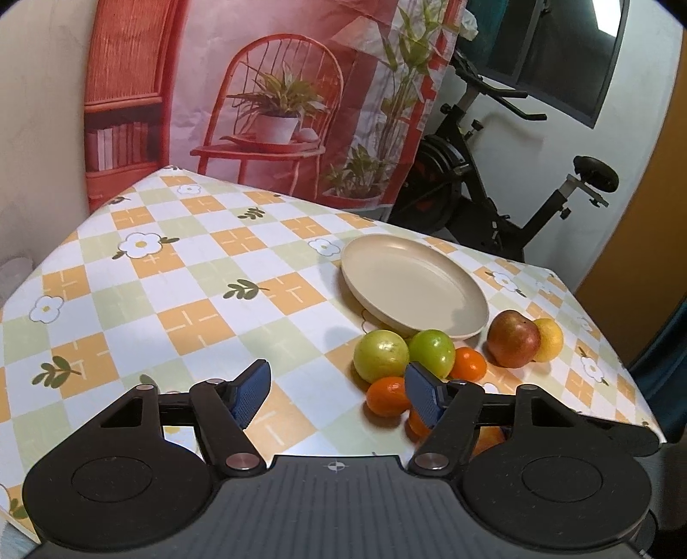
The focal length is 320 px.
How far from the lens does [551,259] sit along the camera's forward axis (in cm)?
133.0

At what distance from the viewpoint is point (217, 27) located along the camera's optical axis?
523mm

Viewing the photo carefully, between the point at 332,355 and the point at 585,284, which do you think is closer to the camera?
the point at 332,355

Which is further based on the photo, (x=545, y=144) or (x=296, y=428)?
(x=545, y=144)

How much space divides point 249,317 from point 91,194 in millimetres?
644

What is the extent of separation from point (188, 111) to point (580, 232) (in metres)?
1.620

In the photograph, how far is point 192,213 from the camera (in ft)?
1.360

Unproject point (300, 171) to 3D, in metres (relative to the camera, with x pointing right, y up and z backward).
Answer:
(-0.120, 0.397, -1.010)

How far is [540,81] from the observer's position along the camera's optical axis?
1150 mm

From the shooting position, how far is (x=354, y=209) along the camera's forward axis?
131.5 cm

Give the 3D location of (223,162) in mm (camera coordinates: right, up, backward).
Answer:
(-315, 360, -808)

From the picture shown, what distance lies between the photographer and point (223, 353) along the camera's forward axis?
0.258 metres

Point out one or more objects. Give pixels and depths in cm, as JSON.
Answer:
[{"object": "beige plate", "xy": [429, 318], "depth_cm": 36.7}, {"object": "desk", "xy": [172, 301], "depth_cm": 28.3}, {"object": "yellow fruit", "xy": [549, 340], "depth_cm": 32.6}]

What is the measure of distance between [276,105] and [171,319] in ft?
2.483

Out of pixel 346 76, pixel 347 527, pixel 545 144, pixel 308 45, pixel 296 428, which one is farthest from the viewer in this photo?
pixel 545 144

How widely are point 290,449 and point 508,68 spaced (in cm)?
195.4

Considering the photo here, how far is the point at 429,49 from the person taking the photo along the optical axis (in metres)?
0.951

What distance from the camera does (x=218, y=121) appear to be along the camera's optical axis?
0.712 m
